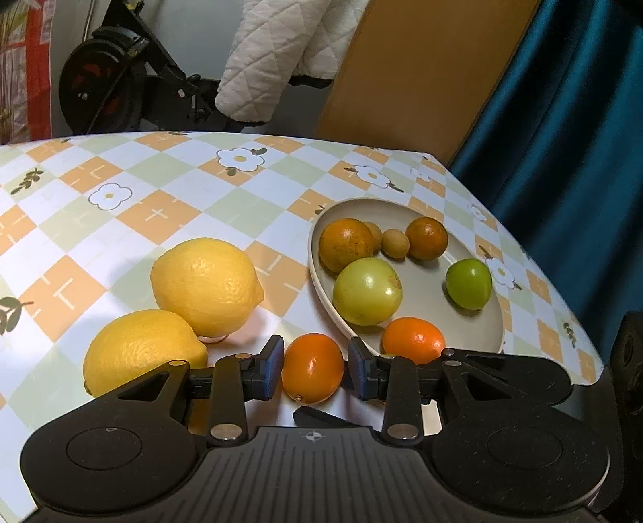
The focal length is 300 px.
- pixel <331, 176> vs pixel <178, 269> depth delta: 222 mm.
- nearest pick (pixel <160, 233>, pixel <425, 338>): Pixel <425, 338>.
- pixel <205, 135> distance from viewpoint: 346 mm.
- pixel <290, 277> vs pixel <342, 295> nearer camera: Pixel <342, 295>.
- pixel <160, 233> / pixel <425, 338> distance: 214 mm.
